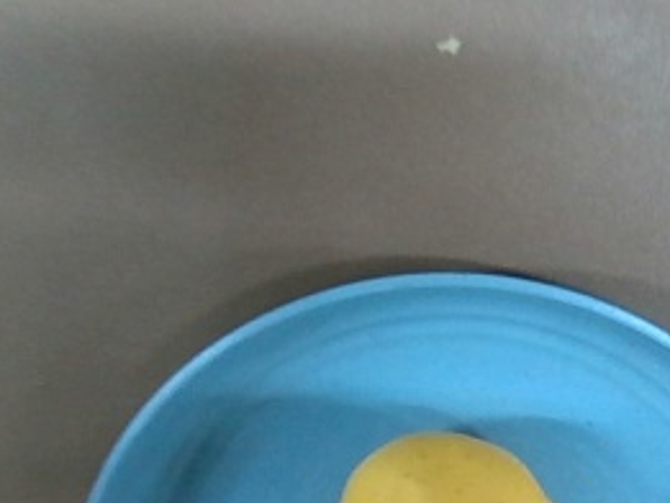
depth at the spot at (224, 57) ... 240 millimetres
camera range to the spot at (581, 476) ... 236 millimetres
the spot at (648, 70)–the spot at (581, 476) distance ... 97 millimetres
